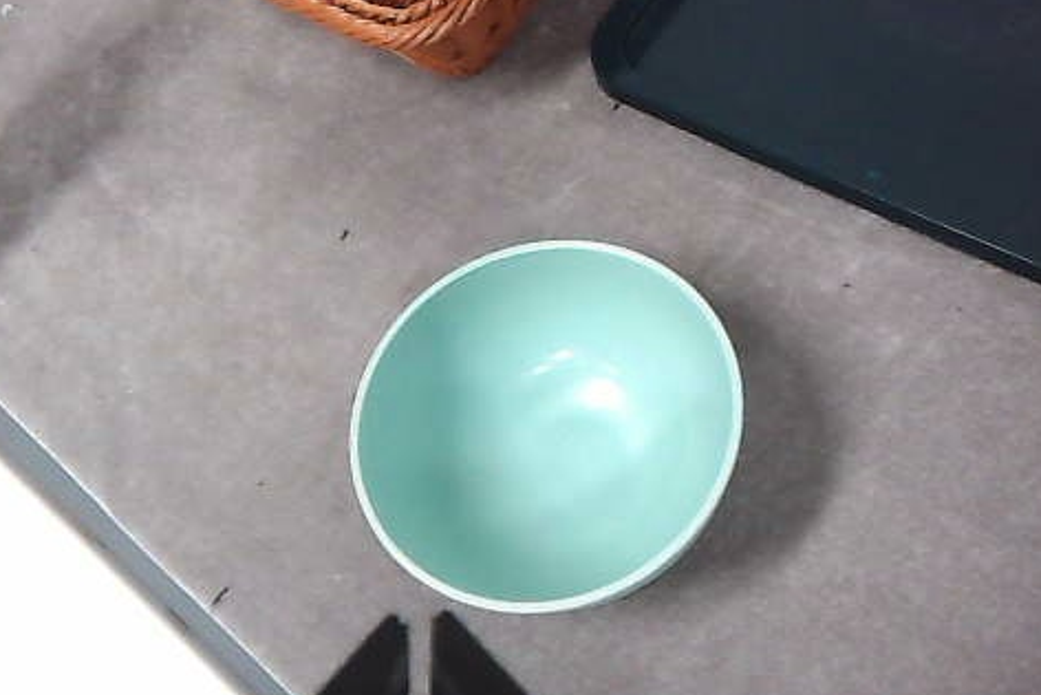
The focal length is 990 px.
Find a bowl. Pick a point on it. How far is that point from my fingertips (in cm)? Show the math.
Where the fingertips would meet: pixel (422, 646), depth: about 12.3 cm
Bowl: pixel (545, 431), depth: about 35.0 cm
Forward = object depth - fingertip depth = 35.0 - 12.3 = 22.7 cm
Right of the fingertips: about 4.5 cm
Down from the fingertips: about -2.1 cm
Straight-line distance = sqrt(forward^2 + right^2 + down^2) = sqrt(22.7^2 + 4.5^2 + (-2.1)^2) = 23.2 cm
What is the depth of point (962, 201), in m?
0.327
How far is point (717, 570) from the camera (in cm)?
31.6
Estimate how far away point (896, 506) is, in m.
0.304
